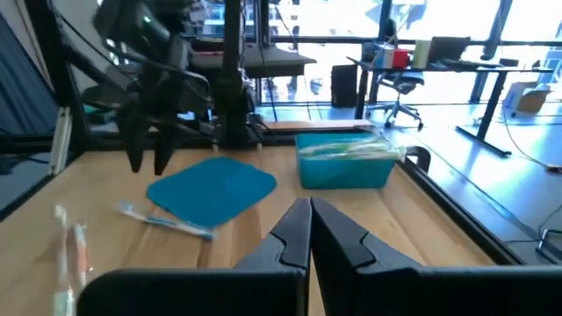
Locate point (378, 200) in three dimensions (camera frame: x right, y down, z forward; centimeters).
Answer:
(16.7, 7.9, 51.9)

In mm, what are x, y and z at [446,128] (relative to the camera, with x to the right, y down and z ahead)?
(1853, -335, 3285)

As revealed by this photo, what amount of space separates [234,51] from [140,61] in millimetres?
272

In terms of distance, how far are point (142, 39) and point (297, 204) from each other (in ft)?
1.143

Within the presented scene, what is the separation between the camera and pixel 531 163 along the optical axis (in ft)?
8.337

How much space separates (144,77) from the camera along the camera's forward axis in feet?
1.263

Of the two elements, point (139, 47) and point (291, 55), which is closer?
point (139, 47)

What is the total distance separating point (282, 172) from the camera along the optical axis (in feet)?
1.979

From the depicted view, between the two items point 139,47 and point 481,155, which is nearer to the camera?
point 139,47

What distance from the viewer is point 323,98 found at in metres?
3.708

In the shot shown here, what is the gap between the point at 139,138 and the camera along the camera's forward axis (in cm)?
37.8

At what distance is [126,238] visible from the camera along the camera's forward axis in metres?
0.414

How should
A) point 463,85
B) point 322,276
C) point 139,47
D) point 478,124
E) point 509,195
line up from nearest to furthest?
point 322,276
point 139,47
point 509,195
point 478,124
point 463,85

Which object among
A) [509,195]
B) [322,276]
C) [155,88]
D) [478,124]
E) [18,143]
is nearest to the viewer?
[322,276]

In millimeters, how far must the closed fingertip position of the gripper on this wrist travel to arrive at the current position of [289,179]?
470

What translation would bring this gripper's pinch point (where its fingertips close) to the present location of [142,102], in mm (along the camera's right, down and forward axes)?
(-201, -91, 264)

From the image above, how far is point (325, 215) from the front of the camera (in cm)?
8.6

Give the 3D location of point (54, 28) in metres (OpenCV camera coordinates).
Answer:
(-0.453, -0.250, 0.547)

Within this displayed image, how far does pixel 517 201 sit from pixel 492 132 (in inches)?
57.43

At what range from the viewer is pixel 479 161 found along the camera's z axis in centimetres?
256.9

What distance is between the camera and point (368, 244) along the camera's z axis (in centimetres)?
6.7

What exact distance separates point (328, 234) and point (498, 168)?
3.003 metres

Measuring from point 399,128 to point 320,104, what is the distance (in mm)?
1034

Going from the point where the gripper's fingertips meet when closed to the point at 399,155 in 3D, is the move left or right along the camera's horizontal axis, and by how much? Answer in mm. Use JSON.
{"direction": "right", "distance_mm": 187}

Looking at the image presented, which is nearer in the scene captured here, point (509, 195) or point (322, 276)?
point (322, 276)

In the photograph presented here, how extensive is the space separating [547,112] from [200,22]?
4755 millimetres

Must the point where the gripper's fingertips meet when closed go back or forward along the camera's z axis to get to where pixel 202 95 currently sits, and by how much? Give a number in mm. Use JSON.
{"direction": "forward", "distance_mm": 278}
